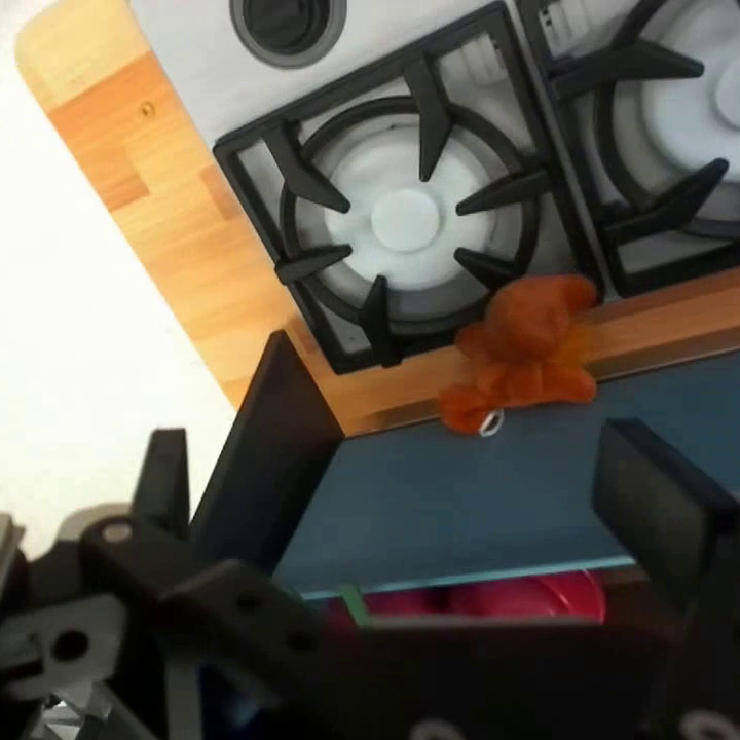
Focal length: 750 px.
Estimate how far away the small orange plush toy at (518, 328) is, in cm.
31.9
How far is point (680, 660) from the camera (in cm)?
7.7
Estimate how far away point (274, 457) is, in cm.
37.5
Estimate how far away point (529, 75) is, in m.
0.295
